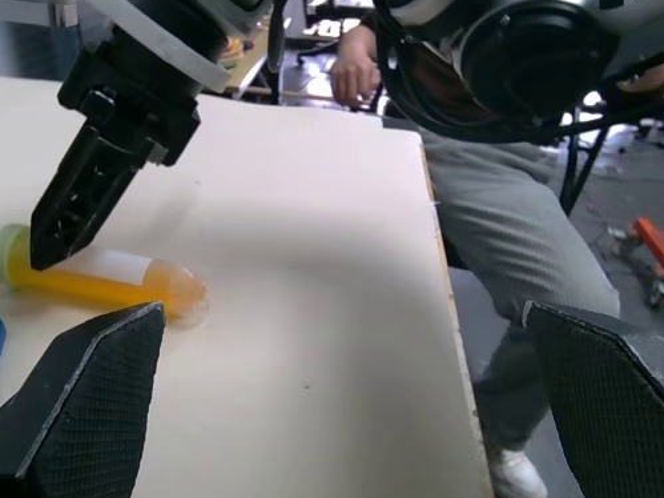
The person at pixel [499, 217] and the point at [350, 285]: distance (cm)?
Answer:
Close to 62.2cm.
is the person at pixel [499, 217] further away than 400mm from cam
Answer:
Yes.
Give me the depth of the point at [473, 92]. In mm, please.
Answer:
Depth: 259mm.
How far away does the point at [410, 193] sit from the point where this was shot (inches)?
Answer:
Roughly 17.2in from the viewpoint.
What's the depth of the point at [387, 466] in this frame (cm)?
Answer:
I'd say 21.6cm.
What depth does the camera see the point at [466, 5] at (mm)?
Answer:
Looks like 244mm.
